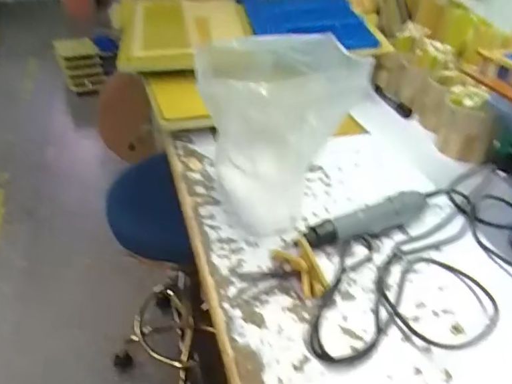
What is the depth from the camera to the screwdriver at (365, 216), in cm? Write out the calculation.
Edge pixels: (309, 243), (426, 199)
Actual size parallel to the image plane ≈ 16.5 cm
Size in pixels = √((426 - 309)² + (243 - 199)²) = 125 px
Focal length ≈ 480 px
Depth = focal length × actual size / size in pixels = 480 × 16.5 / 125 = 63.4 cm
